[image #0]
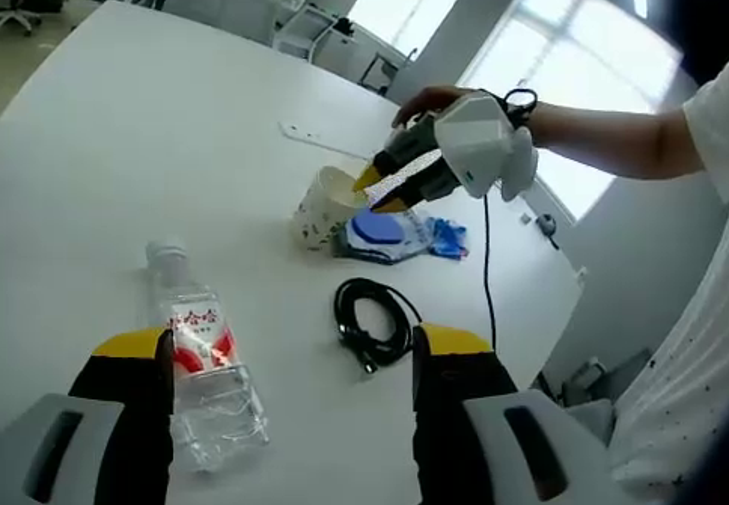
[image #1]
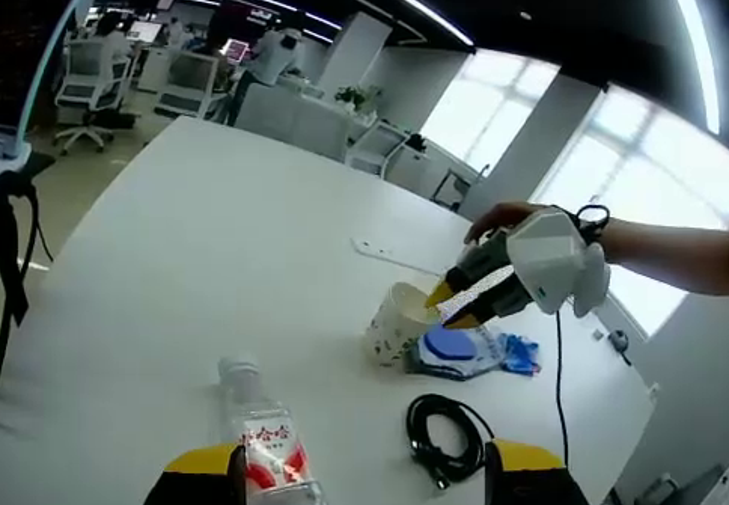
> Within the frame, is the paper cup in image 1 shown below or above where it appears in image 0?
below
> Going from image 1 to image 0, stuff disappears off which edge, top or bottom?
top
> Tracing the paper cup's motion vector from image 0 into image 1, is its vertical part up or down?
down
